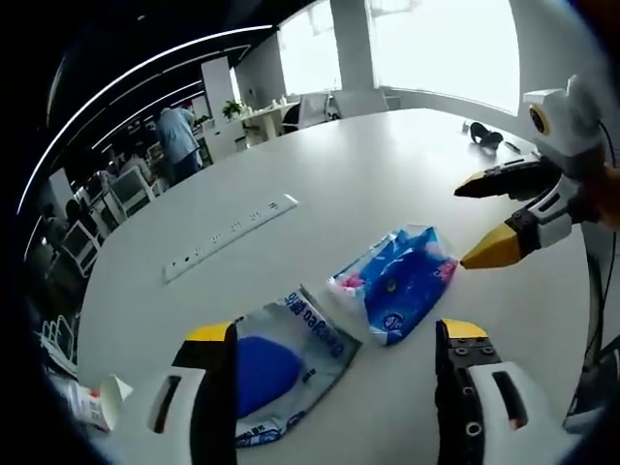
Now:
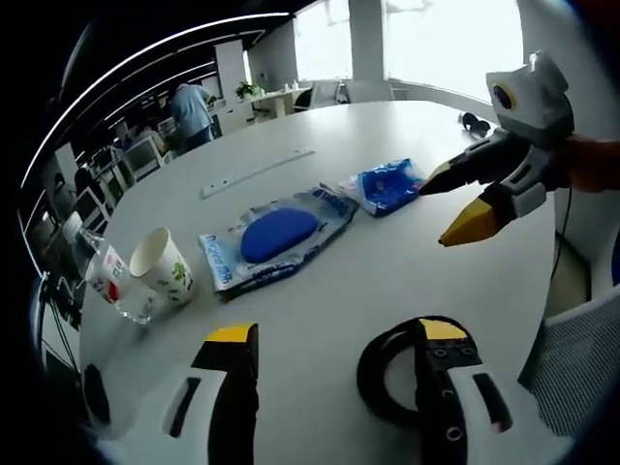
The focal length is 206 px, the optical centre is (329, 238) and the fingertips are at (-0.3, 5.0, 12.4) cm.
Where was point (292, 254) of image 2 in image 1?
[272, 413]
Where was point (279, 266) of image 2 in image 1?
[258, 432]
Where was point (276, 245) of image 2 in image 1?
[250, 398]
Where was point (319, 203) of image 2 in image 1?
[301, 326]
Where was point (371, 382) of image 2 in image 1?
out of view
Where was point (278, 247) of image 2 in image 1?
[253, 401]
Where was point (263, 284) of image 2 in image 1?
[242, 446]
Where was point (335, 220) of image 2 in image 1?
[327, 363]
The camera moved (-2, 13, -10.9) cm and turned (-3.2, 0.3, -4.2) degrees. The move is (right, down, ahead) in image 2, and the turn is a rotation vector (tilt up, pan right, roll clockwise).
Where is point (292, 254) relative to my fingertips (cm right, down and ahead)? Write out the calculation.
In image 1: (272, 413)
Lens distortion: too large to triangulate
Depth by eye ≈ 24.9 cm
Right of the camera = (x - centre x) * depth / focal length = (292 - 329) * 24.9 / 206 = -4.5 cm
Down from the camera = (y - centre y) * depth / focal length = (254 - 238) * 24.9 / 206 = 1.9 cm
Offset = (right, down, depth) - fingertips = (-4.5, 1.9, 24.9) - (-0.3, 5.0, 12.4) = (-4.2, -3.1, 12.5) cm
Would closing now pinch that exact spot? no
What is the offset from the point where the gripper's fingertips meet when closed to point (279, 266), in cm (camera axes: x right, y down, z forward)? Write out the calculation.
In image 1: (258, 432)
Lens distortion: too large to triangulate
Depth by eye ≈ 23.1 cm
Right of the camera ≈ -5.8 cm
Down from the camera ≈ 3.3 cm
Offset = (right, down, depth) - fingertips = (-5.8, 3.3, 23.1) - (-0.3, 5.0, 12.4) = (-5.5, -1.7, 10.7) cm
Would closing now pinch that exact spot? no
